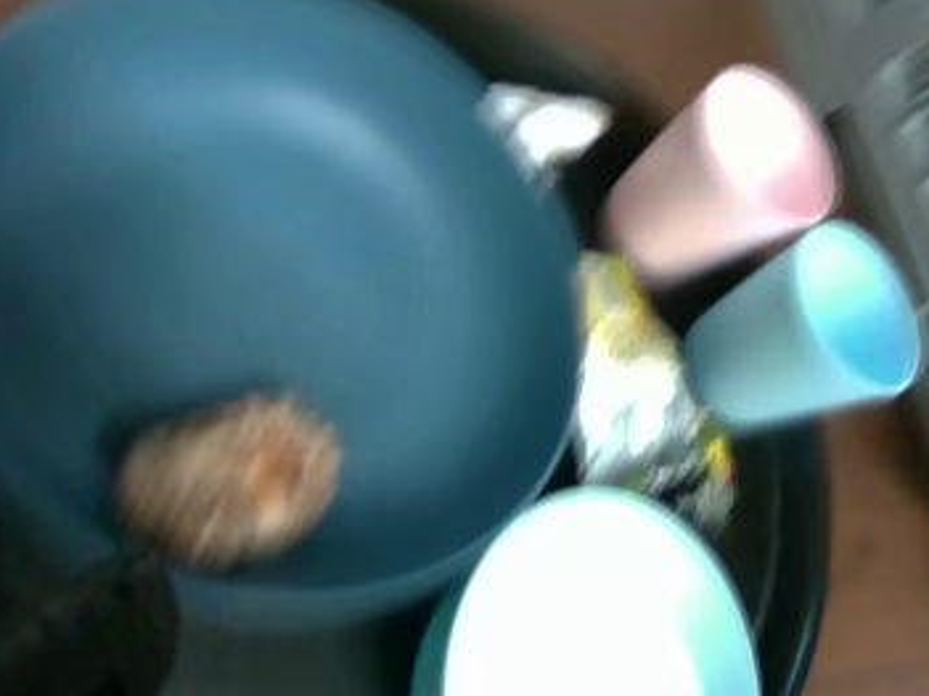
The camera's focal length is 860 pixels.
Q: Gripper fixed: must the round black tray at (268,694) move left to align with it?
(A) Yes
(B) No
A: B
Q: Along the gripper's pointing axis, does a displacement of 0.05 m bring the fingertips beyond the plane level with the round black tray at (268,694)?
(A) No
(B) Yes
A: A
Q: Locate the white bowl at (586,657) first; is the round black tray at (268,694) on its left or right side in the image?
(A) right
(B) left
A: B
